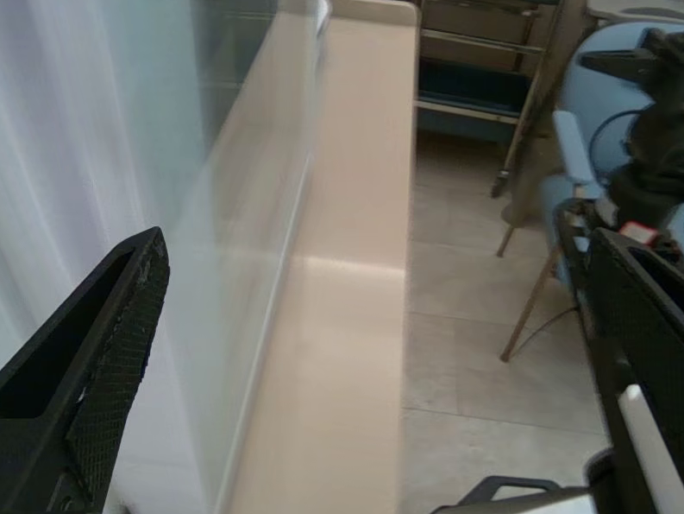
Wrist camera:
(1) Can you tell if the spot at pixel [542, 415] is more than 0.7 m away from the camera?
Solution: yep
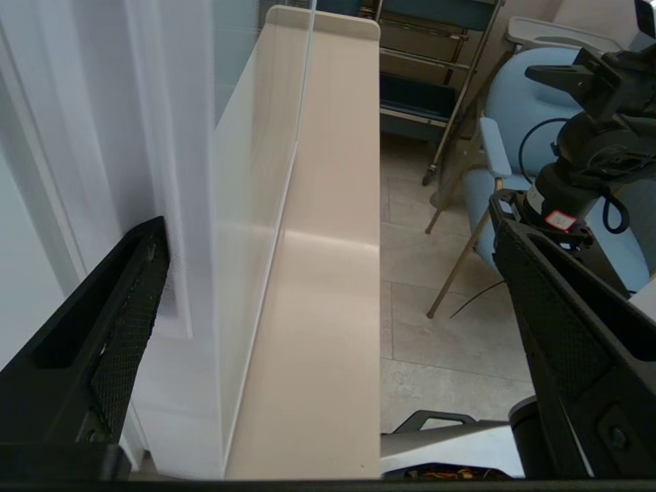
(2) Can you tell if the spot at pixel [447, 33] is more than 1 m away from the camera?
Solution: yep
